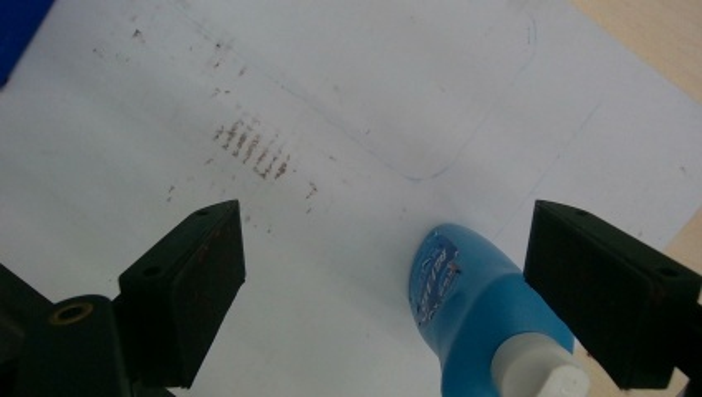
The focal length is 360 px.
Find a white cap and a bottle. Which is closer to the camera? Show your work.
White cap: at (537, 371), depth ≈ 13.1 cm
Bottle: at (494, 331), depth ≈ 15.7 cm
Comparison: 13.1 < 15.7
Closer: white cap
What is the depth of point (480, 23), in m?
0.31
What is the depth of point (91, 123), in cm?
33.2
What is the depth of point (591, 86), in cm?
30.9
